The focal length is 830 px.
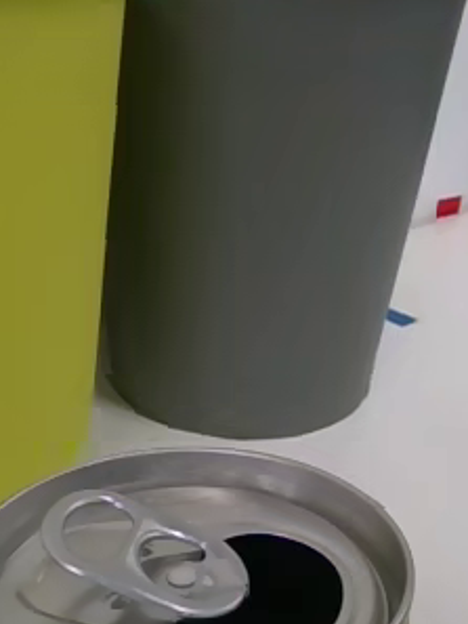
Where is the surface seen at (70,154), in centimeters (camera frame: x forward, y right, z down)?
(26.6, -5.2, -5.0)

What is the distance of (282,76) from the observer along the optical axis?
350 millimetres

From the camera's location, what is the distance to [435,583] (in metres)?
0.342

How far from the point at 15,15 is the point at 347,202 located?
200 mm

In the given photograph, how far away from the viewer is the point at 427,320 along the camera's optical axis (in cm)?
59.0

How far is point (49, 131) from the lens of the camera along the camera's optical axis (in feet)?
0.828

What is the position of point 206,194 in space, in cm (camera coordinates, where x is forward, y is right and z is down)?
(37.8, -1.3, -5.2)

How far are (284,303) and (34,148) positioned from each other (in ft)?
0.603

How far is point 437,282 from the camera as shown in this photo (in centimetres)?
65.9

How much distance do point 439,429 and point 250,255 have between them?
0.507 feet

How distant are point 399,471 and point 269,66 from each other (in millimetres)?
206

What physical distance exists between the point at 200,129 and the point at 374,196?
0.091 meters

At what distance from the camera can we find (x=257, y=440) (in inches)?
17.34

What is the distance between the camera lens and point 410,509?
389 millimetres

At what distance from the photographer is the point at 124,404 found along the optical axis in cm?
46.9

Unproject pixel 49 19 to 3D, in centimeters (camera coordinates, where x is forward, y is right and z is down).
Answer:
(23.8, -5.2, -8.2)

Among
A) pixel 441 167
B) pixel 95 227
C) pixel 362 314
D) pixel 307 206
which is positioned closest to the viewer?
pixel 95 227

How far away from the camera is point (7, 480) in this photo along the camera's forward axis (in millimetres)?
297

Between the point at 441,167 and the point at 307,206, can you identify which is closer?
the point at 307,206

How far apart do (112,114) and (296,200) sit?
0.369 ft

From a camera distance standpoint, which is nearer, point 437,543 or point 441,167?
point 437,543

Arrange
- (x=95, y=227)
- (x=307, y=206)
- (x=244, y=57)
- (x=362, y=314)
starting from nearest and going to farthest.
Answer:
1. (x=95, y=227)
2. (x=244, y=57)
3. (x=307, y=206)
4. (x=362, y=314)

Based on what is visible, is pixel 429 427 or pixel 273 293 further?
pixel 429 427
